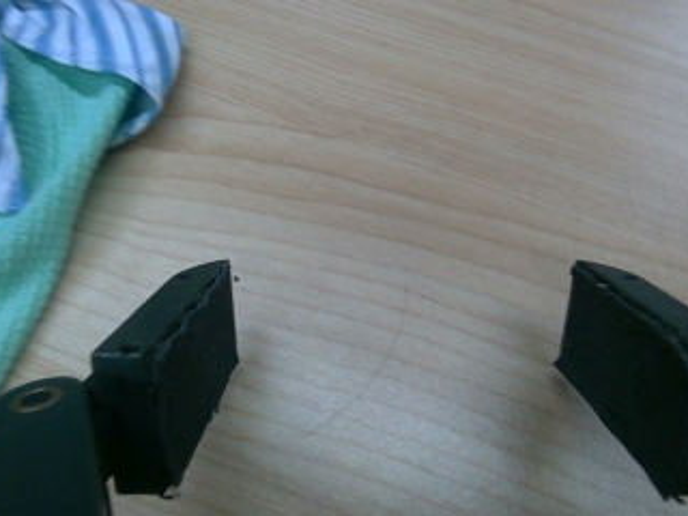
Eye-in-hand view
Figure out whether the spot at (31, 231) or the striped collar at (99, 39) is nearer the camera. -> the spot at (31, 231)
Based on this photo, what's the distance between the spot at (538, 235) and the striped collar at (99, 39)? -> 5.2 inches
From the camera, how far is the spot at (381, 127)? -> 5.4 inches
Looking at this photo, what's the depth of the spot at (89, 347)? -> 4.2 inches
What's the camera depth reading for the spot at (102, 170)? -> 5.2 inches
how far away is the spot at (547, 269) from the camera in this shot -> 4.5 inches
